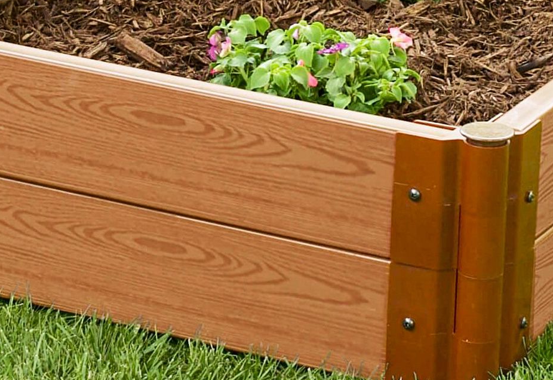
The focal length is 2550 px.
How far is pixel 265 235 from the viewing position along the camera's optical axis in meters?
4.82

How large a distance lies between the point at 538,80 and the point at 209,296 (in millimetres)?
895

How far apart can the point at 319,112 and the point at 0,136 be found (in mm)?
819

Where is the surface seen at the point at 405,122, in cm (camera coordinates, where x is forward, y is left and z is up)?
(452, -23, 12)

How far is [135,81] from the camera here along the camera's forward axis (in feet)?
15.7

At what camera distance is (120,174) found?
4.95 meters

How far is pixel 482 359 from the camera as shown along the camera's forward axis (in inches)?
184

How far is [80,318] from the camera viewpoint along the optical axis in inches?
204

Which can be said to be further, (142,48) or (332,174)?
(142,48)

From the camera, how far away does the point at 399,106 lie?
5.23 metres

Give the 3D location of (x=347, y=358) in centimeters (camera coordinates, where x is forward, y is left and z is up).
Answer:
(488, -14, -32)

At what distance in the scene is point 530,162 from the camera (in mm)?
4550

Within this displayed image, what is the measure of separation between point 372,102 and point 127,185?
51cm

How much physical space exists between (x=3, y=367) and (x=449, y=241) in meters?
0.93

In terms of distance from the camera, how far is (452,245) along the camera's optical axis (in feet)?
15.0

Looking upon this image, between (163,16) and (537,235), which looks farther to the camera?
(163,16)

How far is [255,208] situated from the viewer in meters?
4.79

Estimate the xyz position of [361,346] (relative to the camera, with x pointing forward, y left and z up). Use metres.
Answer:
(4.84, -0.16, -0.30)

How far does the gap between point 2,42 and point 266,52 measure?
1.82ft

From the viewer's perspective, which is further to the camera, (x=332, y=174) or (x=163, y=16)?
(x=163, y=16)

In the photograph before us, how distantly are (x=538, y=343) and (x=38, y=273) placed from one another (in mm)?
1065
